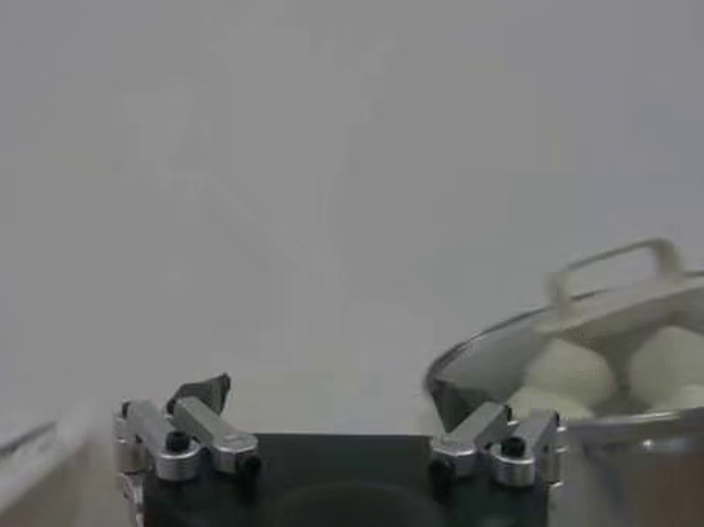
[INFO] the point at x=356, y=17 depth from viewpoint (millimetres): 526
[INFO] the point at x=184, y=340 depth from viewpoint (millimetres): 562
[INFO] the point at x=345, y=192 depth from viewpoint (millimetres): 546
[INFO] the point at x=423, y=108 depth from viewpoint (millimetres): 535
